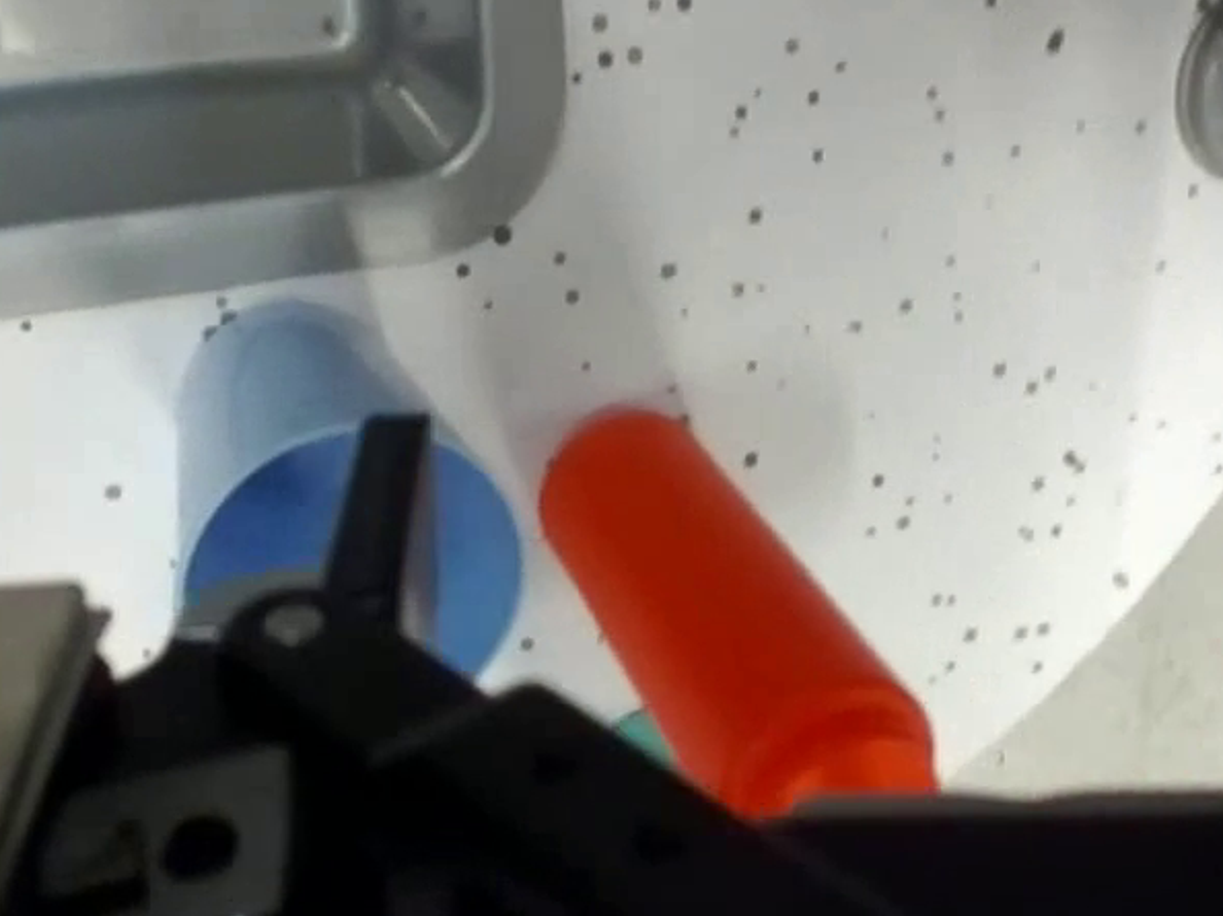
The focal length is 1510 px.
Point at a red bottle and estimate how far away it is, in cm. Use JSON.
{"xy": [707, 583], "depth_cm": 23.3}
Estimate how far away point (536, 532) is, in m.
0.28
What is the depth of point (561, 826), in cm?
8.5
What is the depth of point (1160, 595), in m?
1.03
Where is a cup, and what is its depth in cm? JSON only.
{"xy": [254, 425], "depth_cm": 21.6}
